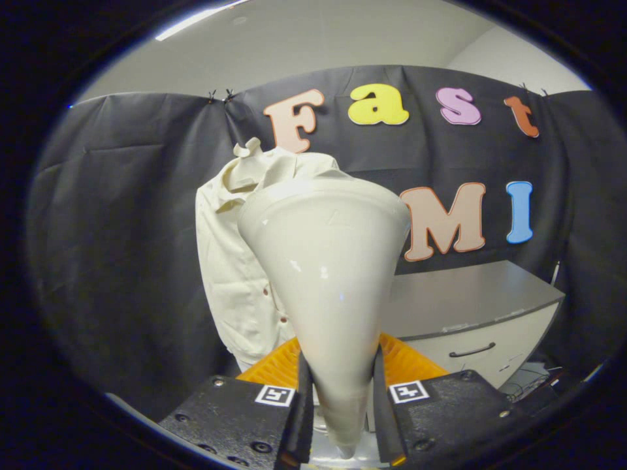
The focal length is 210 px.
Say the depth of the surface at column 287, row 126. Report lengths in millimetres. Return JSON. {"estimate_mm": 756}
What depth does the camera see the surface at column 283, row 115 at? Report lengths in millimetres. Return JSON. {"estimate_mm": 748}
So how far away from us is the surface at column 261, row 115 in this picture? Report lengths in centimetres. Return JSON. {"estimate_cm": 78.3}
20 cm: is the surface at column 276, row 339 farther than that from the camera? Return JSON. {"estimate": true}
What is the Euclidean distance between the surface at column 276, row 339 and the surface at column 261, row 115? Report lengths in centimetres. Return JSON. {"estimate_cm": 97.8}
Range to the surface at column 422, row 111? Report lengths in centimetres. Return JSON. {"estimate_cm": 59.1}
